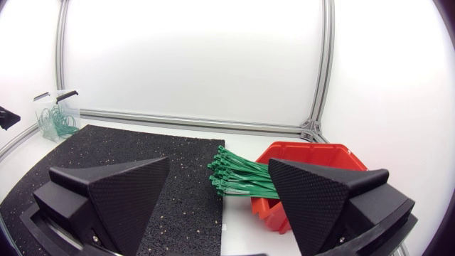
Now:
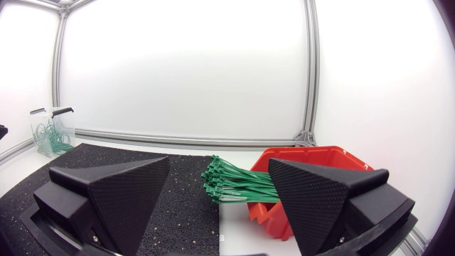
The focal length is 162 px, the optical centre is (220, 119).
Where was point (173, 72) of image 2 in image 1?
[181, 53]
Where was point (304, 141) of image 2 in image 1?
[310, 129]
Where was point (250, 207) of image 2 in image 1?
[253, 201]
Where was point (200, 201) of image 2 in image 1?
[205, 189]
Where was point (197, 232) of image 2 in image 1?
[201, 221]
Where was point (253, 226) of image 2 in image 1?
[254, 218]
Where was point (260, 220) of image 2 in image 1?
[262, 215]
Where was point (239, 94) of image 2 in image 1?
[249, 77]
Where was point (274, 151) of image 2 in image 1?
[280, 144]
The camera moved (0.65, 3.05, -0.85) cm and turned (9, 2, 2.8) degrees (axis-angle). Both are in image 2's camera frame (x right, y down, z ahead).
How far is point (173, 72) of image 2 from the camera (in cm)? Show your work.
Match in image 1: (181, 53)
Lens distortion: too large to triangulate
Depth by eye: about 59.0 cm
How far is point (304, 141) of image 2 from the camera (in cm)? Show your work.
Match in image 1: (310, 129)
Lens distortion: too large to triangulate
Depth by eye: about 59.8 cm
